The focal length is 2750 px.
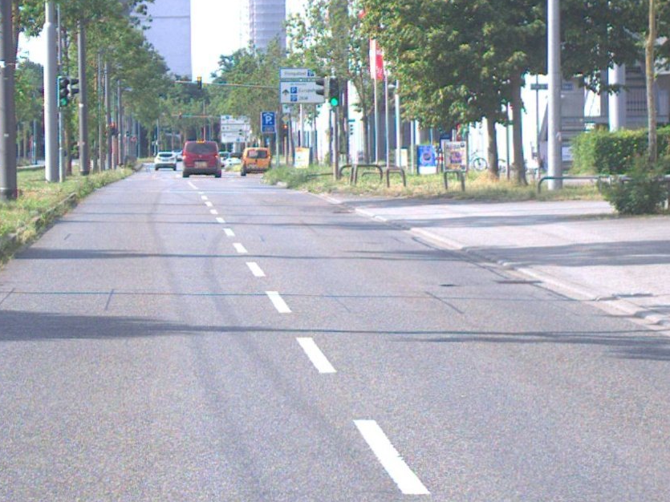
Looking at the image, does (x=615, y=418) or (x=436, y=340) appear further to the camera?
(x=436, y=340)

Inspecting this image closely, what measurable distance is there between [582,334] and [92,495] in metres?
10.5

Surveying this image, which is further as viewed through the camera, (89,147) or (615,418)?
(89,147)

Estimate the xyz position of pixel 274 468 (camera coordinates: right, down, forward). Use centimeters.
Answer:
(-28, 99, 1269)

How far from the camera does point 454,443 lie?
13816mm

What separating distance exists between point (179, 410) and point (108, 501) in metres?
3.82

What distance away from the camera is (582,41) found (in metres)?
62.7

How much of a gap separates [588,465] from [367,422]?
2.05m

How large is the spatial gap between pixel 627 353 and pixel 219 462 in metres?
7.56

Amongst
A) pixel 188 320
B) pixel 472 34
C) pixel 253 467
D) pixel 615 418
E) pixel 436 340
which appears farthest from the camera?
pixel 472 34

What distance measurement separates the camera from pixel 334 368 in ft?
58.8

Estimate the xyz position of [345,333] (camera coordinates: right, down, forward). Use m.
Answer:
(0.08, 0.62, 21.12)

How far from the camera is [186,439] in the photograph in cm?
1372

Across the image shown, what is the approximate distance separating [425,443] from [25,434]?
6.57ft

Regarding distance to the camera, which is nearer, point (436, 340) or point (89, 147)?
point (436, 340)

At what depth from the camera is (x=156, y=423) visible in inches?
568

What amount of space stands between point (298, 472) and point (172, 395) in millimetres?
3534

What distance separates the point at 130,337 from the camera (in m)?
20.5

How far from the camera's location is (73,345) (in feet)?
64.4

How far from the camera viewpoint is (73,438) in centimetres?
1375

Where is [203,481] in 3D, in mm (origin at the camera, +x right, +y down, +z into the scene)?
(-575, 1003, 12032)

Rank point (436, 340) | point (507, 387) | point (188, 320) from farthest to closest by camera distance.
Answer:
point (188, 320) > point (436, 340) > point (507, 387)

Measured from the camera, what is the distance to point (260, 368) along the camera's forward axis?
703 inches
